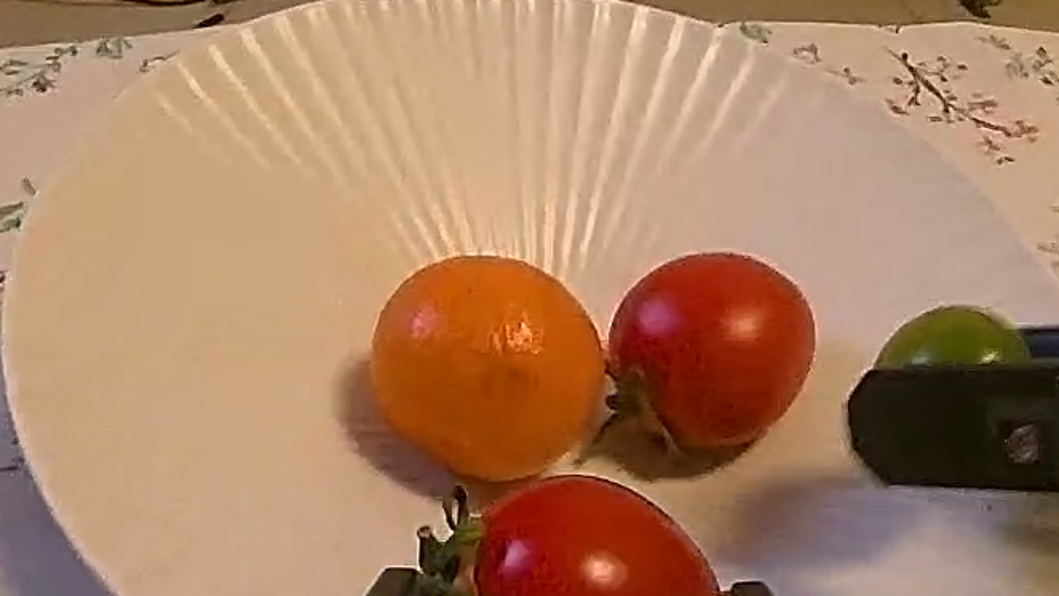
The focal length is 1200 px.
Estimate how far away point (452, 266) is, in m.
0.214
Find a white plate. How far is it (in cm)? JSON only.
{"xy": [205, 270], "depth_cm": 22.8}
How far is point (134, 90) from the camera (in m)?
0.238
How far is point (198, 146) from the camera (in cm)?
24.1
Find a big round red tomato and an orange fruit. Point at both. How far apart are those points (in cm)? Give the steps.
Big round red tomato: at (709, 342), depth ≈ 22.4 cm
Orange fruit: at (489, 365), depth ≈ 20.6 cm
Gap across the image ≈ 4.0 cm
Depth gap = 22.4 − 20.6 = 1.8 cm
Distance = √(gap across the image² + depth gap²) = √(4.0² + 1.8²) = 4.4 cm
